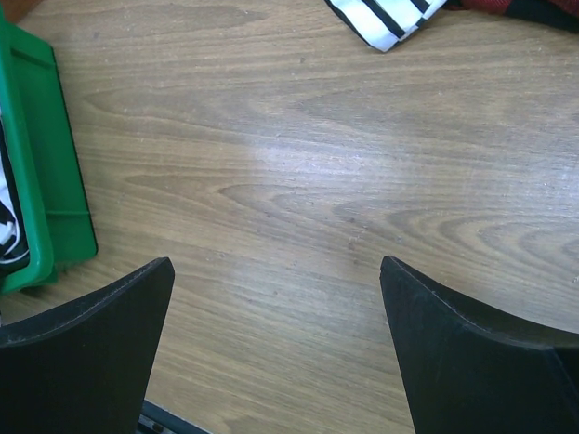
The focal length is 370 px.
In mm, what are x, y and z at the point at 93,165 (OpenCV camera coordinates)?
(-180, -47, 333)

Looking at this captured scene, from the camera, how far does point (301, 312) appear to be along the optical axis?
248mm

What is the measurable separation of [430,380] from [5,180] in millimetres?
322

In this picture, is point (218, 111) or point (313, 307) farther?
point (218, 111)

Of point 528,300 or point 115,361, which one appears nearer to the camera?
point 115,361

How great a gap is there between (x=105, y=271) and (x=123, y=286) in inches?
9.69

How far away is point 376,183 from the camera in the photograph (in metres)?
0.23

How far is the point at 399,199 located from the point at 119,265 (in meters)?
0.24

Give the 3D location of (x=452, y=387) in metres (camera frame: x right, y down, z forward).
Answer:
(0.038, 0.040, 0.083)

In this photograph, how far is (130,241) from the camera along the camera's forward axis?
0.31 m

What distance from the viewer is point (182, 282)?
29.0cm

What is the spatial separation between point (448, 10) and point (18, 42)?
0.35 meters

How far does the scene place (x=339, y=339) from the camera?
9.32 inches

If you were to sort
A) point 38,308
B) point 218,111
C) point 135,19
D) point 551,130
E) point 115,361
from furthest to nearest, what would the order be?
point 38,308 > point 135,19 > point 218,111 > point 551,130 > point 115,361

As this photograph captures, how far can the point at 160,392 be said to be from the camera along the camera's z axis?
11.74 inches

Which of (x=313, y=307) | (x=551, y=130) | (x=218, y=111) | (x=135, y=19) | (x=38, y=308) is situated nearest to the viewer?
(x=551, y=130)

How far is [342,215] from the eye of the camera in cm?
23.7

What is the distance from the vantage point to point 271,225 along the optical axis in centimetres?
25.8

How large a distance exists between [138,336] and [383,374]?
164 mm

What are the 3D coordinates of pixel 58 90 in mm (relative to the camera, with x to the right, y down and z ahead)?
(-221, -121, 345)

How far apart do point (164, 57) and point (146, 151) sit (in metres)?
0.08

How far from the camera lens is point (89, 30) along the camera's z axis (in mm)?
338

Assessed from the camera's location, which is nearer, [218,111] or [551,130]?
[551,130]
